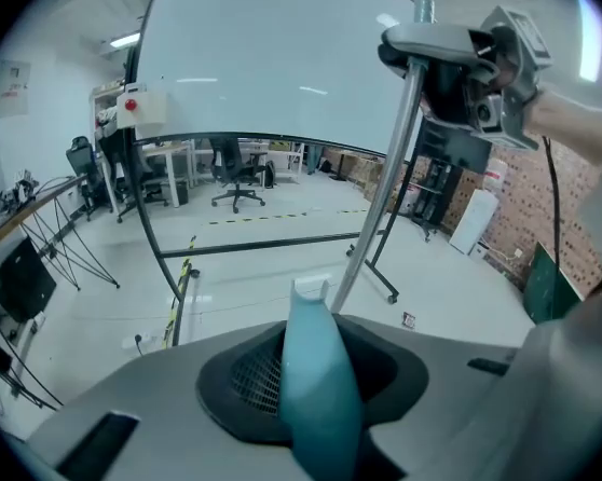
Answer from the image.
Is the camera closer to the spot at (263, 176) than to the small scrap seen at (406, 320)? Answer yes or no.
No.
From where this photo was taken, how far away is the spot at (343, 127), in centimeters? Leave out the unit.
52.2
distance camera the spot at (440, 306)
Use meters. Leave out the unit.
0.909
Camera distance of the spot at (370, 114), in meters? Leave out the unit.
0.513
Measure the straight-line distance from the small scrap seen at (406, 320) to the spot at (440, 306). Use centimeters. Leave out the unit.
40.1
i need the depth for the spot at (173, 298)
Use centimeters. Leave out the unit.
81.7
